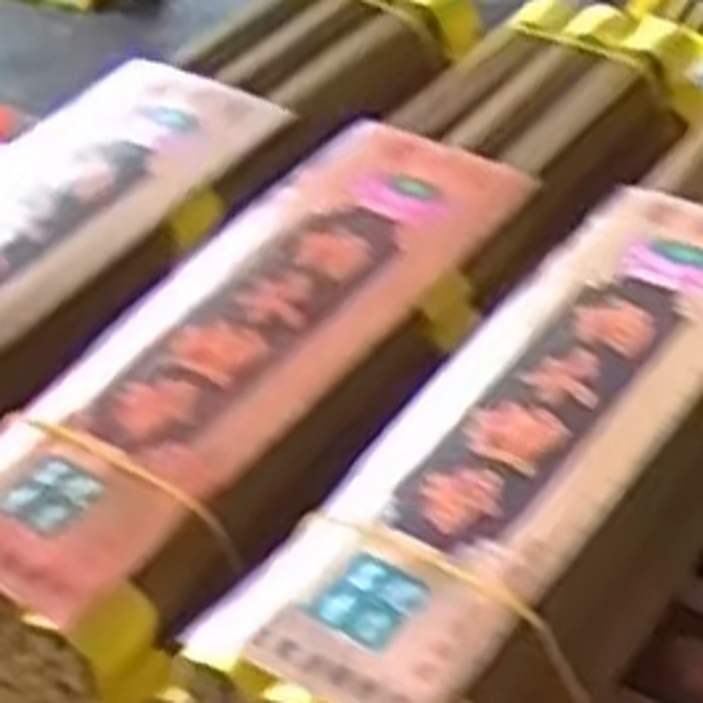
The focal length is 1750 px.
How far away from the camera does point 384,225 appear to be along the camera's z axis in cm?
49.4

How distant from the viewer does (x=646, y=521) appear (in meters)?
0.413

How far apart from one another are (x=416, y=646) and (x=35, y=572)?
8.5 centimetres

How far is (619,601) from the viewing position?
403mm

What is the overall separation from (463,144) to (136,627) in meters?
0.210

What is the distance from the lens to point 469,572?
38.6 centimetres

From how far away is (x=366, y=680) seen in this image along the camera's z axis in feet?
1.189

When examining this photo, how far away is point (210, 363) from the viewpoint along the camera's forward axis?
44.1cm

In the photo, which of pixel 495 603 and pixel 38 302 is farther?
pixel 38 302

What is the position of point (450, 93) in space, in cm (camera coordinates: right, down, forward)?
(3.2, -8.3, 56.4)

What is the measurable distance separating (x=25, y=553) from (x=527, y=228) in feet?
0.607

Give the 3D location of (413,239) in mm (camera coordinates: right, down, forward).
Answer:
(18, -32, 492)

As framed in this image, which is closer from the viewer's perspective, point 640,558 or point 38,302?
point 640,558

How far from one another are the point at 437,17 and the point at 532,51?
0.044 meters

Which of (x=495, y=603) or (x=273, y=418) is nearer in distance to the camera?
(x=495, y=603)

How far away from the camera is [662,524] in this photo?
41.8 centimetres

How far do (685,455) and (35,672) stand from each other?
0.535ft

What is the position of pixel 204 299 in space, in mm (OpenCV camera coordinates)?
(-40, -14, 480)

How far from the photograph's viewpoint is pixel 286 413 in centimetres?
43.5

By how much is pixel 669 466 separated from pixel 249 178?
6.42 inches

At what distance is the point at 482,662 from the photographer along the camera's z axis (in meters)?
0.369
